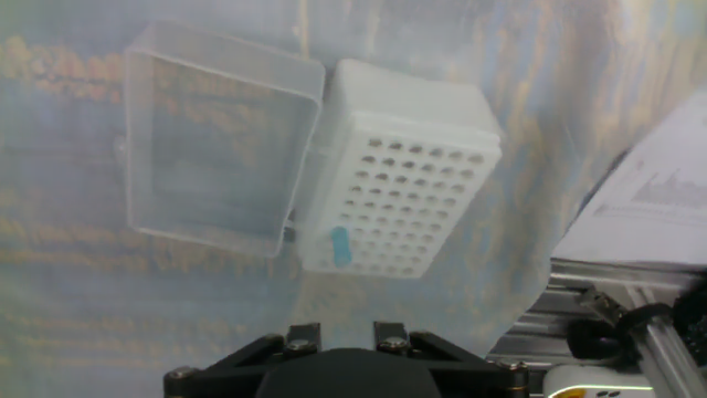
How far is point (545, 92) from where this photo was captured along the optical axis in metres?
0.285

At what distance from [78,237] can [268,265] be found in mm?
128

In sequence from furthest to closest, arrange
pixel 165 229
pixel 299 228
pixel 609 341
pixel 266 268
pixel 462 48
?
pixel 609 341 > pixel 266 268 > pixel 165 229 > pixel 299 228 > pixel 462 48

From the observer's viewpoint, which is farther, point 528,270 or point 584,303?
point 584,303

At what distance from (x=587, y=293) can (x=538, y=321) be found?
0.056m

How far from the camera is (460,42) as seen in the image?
257 millimetres

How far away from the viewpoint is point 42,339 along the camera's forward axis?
1.353ft

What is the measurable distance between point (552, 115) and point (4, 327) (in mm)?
433

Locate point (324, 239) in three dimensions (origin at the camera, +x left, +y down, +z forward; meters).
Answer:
(0.018, 0.025, 0.274)

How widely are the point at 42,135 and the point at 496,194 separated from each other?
10.97 inches

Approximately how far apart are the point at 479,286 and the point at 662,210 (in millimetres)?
149

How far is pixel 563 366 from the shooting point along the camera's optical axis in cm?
56.2

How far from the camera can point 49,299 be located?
1.228 feet

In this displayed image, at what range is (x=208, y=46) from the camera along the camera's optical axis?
244 mm

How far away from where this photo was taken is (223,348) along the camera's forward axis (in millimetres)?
453

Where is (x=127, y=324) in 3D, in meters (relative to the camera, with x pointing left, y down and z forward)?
(0.187, 0.106, 0.409)

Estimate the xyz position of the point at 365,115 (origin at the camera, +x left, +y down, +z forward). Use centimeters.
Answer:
(-0.4, -3.6, 23.0)

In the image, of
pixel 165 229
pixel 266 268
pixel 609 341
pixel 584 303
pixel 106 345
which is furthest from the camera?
pixel 609 341

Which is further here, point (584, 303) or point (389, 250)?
point (584, 303)

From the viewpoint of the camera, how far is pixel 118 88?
25.6 centimetres

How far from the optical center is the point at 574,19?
252 mm

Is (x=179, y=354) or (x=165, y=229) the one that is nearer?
(x=165, y=229)

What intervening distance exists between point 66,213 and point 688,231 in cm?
45.2
